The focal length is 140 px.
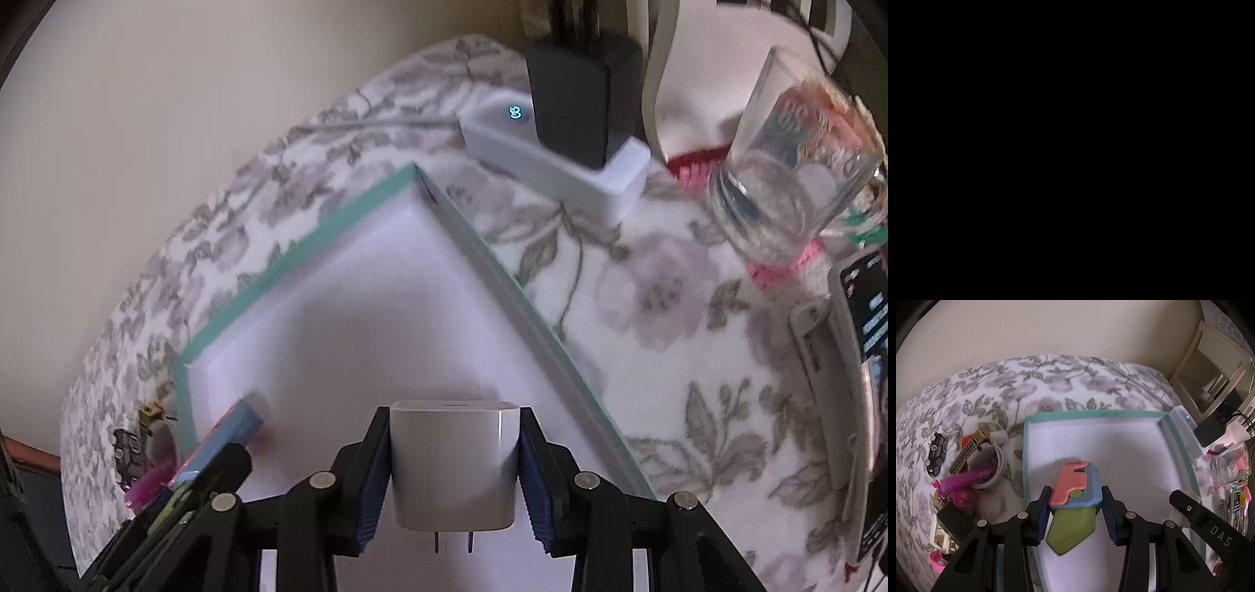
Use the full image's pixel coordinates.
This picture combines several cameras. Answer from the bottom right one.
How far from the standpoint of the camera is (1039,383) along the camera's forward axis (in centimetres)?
23.0

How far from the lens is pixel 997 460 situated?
15.6cm

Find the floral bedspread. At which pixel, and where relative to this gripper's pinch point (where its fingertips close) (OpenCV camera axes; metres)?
(1053,378), offset (-0.042, -0.183, 0.109)

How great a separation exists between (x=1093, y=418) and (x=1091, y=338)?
0.892ft

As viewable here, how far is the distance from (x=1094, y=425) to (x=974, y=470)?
0.558ft

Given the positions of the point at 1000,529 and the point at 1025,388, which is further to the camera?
the point at 1025,388

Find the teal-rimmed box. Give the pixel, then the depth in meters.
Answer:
(1093, 414), 0.179 meters

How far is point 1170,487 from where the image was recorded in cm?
16.6

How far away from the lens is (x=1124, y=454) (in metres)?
0.18

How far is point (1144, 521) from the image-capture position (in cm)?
6.7

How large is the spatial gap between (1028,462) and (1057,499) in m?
0.07

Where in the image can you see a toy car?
[937,455]

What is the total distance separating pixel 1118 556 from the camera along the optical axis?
123mm

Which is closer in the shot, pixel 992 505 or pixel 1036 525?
pixel 1036 525

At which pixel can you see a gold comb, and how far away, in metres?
[967,455], 0.132 metres

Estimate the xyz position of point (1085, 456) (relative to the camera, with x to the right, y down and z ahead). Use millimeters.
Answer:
(13, 2, 174)

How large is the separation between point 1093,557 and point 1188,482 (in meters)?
0.18

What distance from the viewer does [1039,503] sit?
0.09m

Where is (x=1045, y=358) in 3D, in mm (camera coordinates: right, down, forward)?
(-73, -236, 276)

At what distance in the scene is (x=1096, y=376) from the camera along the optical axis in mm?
256

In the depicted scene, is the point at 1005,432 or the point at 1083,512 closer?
the point at 1083,512
